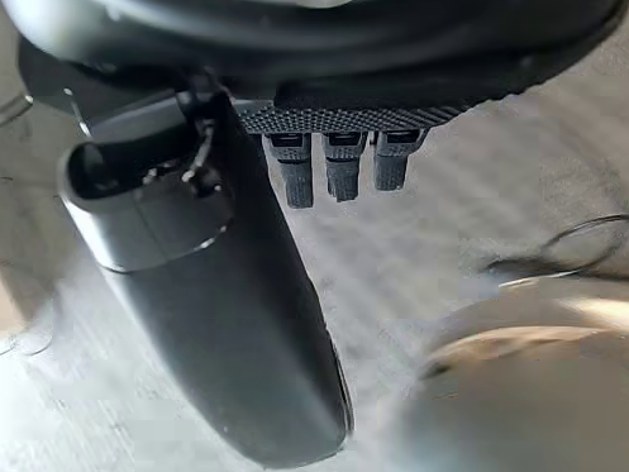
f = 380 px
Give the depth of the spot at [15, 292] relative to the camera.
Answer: 115.5 cm
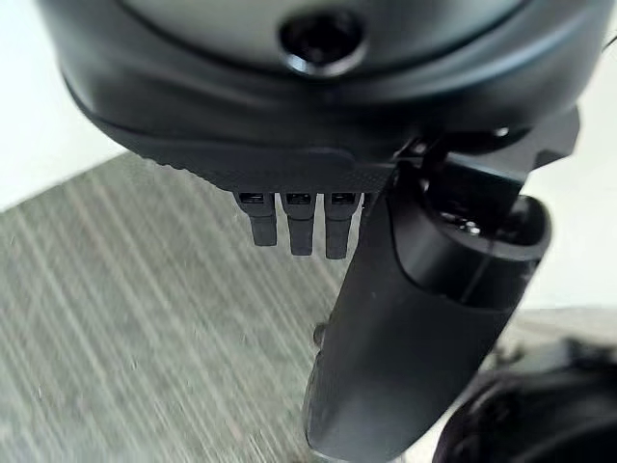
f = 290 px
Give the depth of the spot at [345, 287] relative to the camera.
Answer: 8.1 cm
